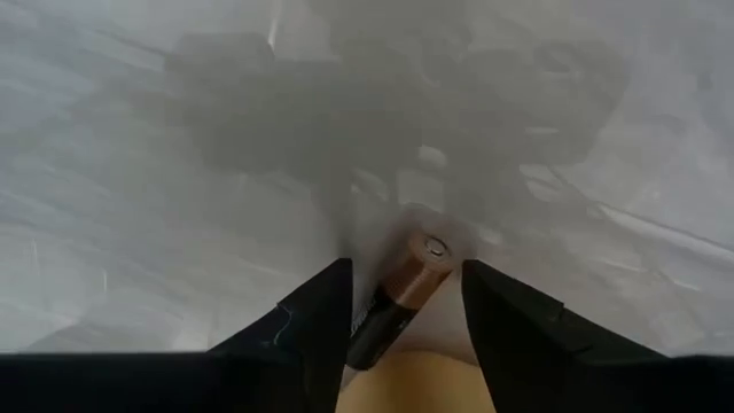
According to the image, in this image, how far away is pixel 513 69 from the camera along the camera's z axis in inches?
3.17

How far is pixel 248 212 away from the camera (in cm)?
10.2

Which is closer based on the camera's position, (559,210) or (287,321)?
(287,321)

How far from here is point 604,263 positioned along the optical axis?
0.11 meters

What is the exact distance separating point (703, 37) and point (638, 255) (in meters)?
0.06

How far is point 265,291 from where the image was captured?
0.389 ft

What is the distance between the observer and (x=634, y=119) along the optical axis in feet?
0.28

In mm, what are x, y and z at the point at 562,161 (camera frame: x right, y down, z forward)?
(48, -12, 92)

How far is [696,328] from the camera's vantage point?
0.406 ft

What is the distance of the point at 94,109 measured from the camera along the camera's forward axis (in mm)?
87

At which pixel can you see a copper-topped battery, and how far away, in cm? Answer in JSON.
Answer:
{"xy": [393, 301], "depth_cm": 10.4}

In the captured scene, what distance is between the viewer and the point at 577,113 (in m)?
0.09

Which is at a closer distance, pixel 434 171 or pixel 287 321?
pixel 287 321

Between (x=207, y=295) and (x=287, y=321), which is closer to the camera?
(x=287, y=321)

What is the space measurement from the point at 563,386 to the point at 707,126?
74mm

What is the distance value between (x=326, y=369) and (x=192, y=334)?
82mm

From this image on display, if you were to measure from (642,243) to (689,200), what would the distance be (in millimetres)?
16

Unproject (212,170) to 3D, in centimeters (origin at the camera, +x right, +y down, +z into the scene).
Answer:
(-4.0, -1.0, 9.5)
